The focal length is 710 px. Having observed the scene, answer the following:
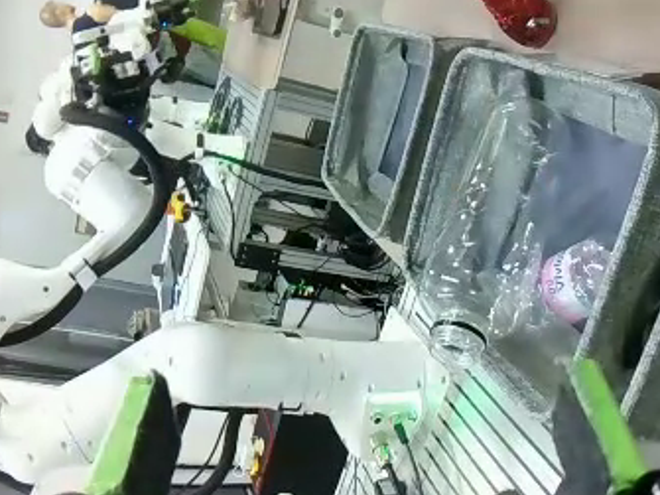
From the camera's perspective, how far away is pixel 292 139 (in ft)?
9.180

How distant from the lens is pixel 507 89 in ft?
2.006

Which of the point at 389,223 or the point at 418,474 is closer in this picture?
the point at 389,223

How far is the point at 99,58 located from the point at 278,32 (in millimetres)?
1425

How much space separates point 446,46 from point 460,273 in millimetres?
222

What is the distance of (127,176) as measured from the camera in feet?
3.289

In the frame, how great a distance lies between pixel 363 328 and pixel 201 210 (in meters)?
0.754

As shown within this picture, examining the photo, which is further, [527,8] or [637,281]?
[527,8]

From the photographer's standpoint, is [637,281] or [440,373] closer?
[637,281]

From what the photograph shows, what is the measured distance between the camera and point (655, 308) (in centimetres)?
42.7

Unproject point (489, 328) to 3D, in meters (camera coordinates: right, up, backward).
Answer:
(0.133, -0.069, -0.585)

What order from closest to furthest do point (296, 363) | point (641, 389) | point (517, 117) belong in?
point (641, 389)
point (517, 117)
point (296, 363)

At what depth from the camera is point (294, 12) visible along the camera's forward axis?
2141 millimetres

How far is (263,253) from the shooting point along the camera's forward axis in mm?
2464

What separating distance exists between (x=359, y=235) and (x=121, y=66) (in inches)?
70.46

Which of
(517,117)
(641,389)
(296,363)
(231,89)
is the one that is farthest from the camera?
(231,89)

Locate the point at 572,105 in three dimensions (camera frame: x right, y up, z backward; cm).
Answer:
(20.5, 11.8, -57.2)

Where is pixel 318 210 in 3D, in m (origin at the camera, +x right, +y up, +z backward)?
(-0.044, 0.139, -2.654)

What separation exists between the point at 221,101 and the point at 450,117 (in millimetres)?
2315

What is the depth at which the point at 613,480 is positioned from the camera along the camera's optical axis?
0.101m

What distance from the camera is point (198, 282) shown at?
234.8cm

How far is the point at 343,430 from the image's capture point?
40.99 inches

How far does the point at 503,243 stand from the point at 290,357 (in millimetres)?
421
